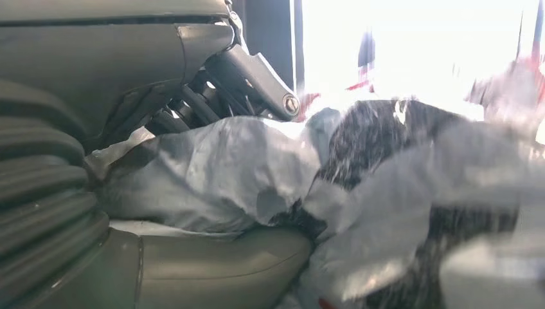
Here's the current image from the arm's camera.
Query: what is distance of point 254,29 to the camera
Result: Estimated at 312 mm.
